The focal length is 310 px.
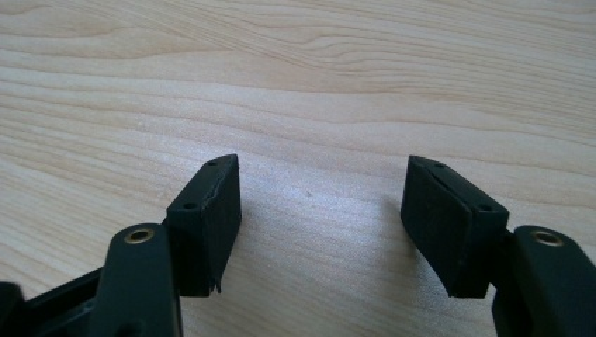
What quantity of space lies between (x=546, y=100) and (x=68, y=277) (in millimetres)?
197

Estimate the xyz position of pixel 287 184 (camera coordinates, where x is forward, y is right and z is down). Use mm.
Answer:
(112, -4, 6)

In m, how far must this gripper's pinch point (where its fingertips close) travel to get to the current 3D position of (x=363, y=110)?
0.041

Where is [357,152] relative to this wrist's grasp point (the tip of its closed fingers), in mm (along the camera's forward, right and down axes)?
(7, 15, -13)

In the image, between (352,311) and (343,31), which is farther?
(343,31)

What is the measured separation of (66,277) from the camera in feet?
0.315

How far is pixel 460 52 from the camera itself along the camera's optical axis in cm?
14.8

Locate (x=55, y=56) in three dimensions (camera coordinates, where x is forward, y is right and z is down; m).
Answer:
(0.146, -0.116, -0.054)

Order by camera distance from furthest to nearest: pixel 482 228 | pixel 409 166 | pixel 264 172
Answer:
pixel 264 172 → pixel 409 166 → pixel 482 228

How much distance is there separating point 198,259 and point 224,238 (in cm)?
1.1

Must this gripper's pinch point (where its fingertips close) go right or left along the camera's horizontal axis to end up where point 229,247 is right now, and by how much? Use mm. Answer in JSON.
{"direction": "left", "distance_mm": 27}

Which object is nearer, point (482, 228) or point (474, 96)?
point (482, 228)

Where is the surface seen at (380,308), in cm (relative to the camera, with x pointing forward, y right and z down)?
(9.2, 2.5, 4.2)

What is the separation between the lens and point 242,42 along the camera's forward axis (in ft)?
0.494

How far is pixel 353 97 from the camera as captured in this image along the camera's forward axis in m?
0.133

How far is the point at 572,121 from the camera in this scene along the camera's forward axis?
0.128 m

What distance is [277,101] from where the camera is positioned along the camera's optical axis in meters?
0.132

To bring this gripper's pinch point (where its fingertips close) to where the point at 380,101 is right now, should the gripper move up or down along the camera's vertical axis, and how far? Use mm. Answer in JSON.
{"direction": "up", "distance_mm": 35}

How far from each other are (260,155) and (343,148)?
1.28 inches

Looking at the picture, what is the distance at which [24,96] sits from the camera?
0.437 feet

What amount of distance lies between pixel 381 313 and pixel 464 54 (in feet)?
0.417

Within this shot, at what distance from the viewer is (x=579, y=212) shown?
0.108 meters

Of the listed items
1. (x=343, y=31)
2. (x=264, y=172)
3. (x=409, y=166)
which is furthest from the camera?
(x=343, y=31)

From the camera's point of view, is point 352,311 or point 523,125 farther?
point 523,125

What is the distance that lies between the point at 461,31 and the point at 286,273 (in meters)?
0.148

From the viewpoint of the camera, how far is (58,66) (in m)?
0.142
